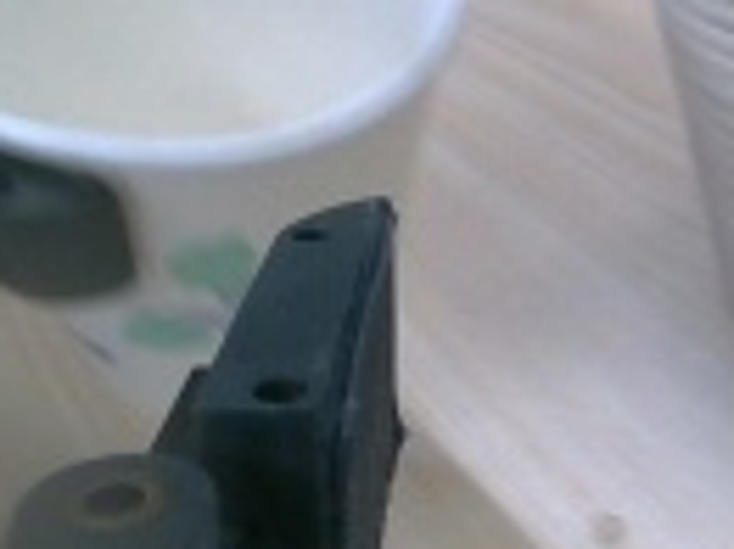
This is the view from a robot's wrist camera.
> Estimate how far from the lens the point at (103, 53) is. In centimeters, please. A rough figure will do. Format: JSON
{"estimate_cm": 18}
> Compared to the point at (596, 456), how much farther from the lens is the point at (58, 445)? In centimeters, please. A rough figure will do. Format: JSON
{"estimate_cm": 6}
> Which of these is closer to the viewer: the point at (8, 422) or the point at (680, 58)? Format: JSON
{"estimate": "point at (680, 58)"}
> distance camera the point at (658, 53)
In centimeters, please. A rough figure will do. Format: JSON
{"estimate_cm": 29}
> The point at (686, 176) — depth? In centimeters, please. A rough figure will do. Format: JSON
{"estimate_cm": 26}
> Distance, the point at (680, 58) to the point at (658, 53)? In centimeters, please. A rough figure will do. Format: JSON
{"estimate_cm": 12}
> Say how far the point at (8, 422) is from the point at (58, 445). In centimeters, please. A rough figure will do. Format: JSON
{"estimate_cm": 2}
